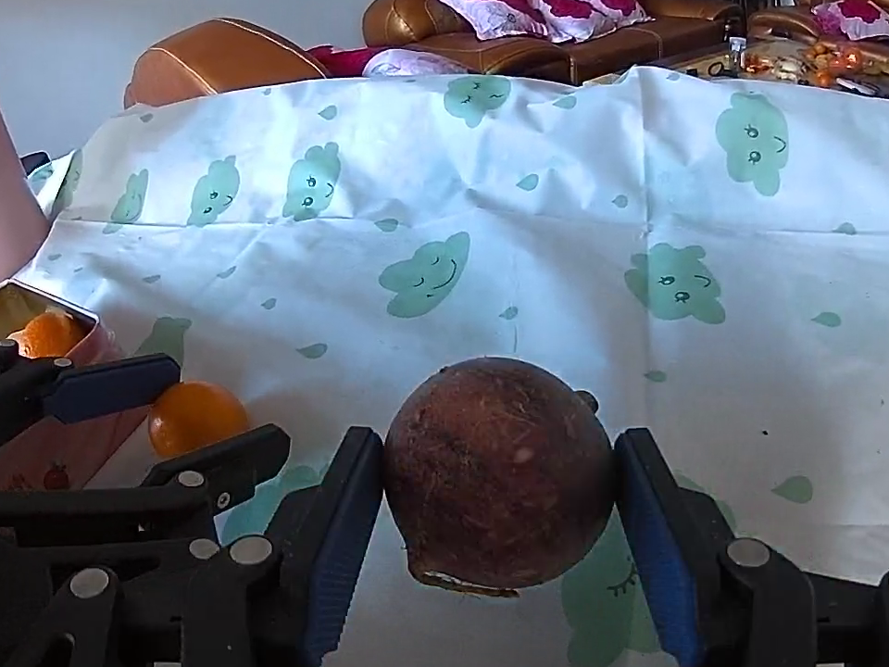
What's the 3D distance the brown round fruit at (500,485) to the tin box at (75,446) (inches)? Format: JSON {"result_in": 7.6}
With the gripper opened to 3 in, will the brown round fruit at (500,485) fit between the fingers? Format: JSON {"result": true}
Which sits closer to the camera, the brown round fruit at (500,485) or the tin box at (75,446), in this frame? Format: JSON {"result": "brown round fruit"}
